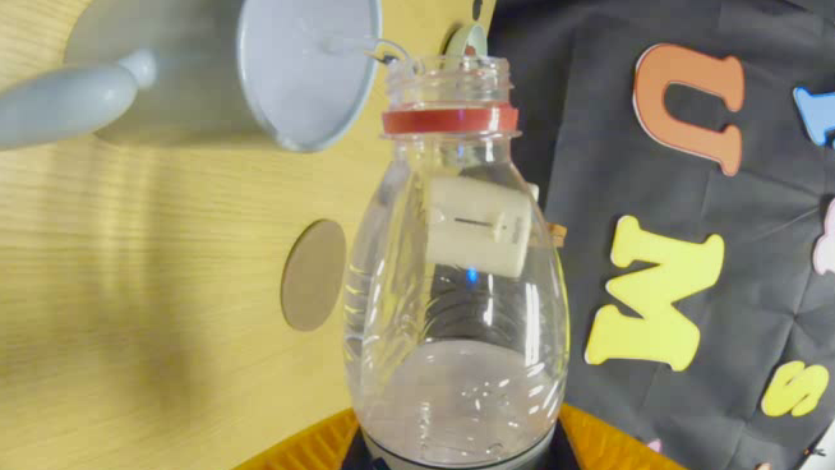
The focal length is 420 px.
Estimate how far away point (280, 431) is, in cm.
32.2
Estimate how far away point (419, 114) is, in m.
0.090
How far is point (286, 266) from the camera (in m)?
0.298
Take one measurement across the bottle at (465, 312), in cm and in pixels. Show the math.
Actual span ≈ 5.6 cm
Opposite edges: (345, 316), (566, 310)
Apparent span = √((566 - 345)² + (316 - 310)²) = 221 px
